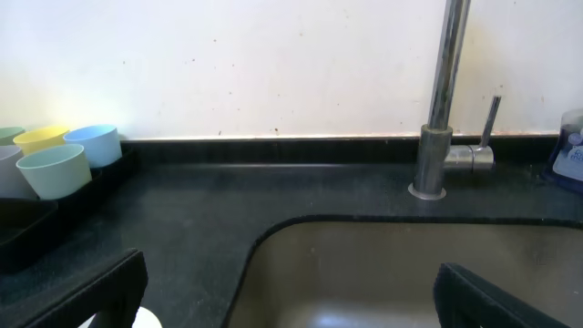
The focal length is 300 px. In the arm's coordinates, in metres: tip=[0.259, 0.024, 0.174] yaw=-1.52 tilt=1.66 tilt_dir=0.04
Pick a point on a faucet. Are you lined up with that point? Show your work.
Faucet: pixel (447, 91)
Going straight down, the gripper lands: below the image
Offset right in the image ≈ 0.158 m
Offset up in the image ≈ 0.279 m
Image right, in the arm's axes = (cos(yaw), sin(yaw)) = (cos(-1.52), sin(-1.52)) = (0.051, -0.999)
Image up, in the arm's axes = (-sin(yaw), cos(yaw)) = (0.999, 0.051)
Move = offset right × image right + offset up × image up = 0.158 × (0.051, -0.999) + 0.279 × (0.999, 0.051) = (0.287, -0.144) m
New position = tip + move = (0.259, 0.024) + (0.287, -0.144) = (0.546, -0.120) m
Distance to move = √(0.287² + (-0.144)²) = 0.321 m
Lined up (within 0.02 m)? 0.321 ≥ 0.02, so no
